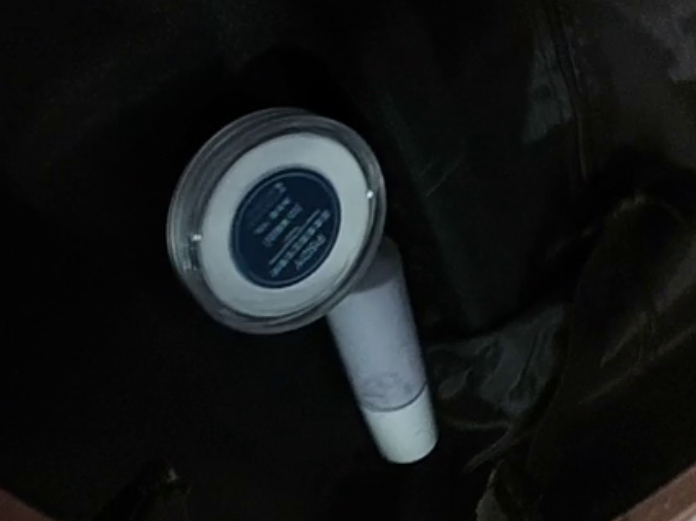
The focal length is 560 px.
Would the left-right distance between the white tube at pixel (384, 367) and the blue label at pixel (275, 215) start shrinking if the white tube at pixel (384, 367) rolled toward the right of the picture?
No.
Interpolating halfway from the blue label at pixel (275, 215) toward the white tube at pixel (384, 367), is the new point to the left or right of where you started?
Right.
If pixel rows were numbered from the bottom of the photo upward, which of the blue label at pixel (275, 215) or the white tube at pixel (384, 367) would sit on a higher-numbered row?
The blue label.
